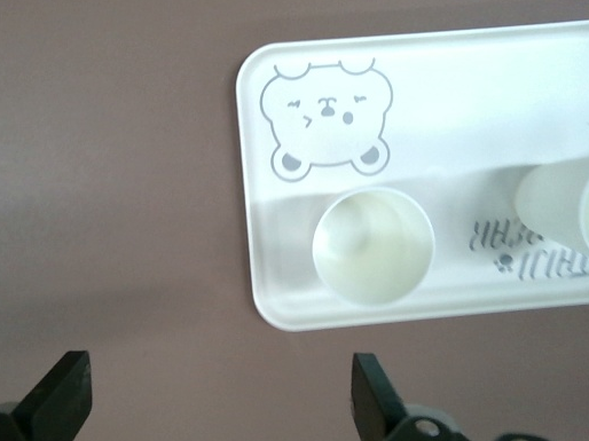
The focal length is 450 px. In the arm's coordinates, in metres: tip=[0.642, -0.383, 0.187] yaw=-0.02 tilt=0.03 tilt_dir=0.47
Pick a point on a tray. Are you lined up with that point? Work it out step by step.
Tray: pixel (440, 117)
Going straight down, the gripper lands at: (229, 268)
Gap right in the image ≈ 0.168 m
Gap up in the image ≈ 0.118 m
Image right, in the arm's axes = (cos(yaw), sin(yaw)) = (cos(-0.02), sin(-0.02)) = (1.000, -0.020)
Image up, in the arm's axes = (-sin(yaw), cos(yaw)) = (0.020, 1.000)
Move = gap right × image right + gap up × image up = 0.168 × (1.000, -0.020) + 0.118 × (0.020, 1.000) = (0.170, 0.115) m
Target = tip + move = (0.642, -0.383) + (0.170, 0.115) = (0.812, -0.268) m
Distance to move = √(0.170² + 0.115²) = 0.205 m
Lined up (within 0.02 m)? 0.205 ≥ 0.02, so no
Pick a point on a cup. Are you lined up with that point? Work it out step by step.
Cup: pixel (374, 243)
Going straight down, the gripper lands at: (229, 268)
Gap right in the image ≈ 0.117 m
Gap up in the image ≈ 0.018 m
Image right, in the arm's axes = (cos(yaw), sin(yaw)) = (cos(-0.02), sin(-0.02)) = (1.000, -0.020)
Image up, in the arm's axes = (-sin(yaw), cos(yaw)) = (0.020, 1.000)
Move = gap right × image right + gap up × image up = 0.117 × (1.000, -0.020) + 0.018 × (0.020, 1.000) = (0.117, 0.016) m
Target = tip + move = (0.642, -0.383) + (0.117, 0.016) = (0.759, -0.367) m
Distance to move = √(0.117² + 0.016²) = 0.118 m
Lined up (within 0.02 m)? 0.118 ≥ 0.02, so no
